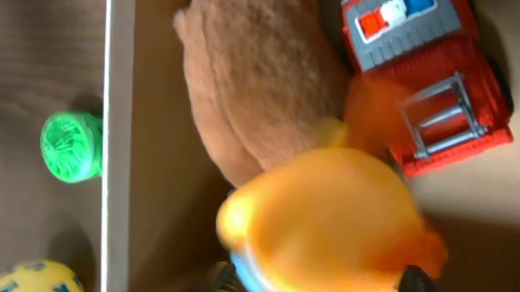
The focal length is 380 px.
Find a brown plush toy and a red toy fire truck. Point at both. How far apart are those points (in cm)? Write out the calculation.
Brown plush toy: at (267, 74), depth ≈ 14.6 cm
Red toy fire truck: at (412, 28), depth ≈ 14.1 cm
Offset across the image ≈ 5.7 cm
Depth offset = 14.6 - 14.1 = 0.5 cm
Distance = √(offset across the image² + depth offset²) = √(5.7² + 0.5²) = 5.7 cm
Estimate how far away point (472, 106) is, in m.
0.142
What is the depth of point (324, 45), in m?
0.167
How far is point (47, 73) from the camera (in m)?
0.314
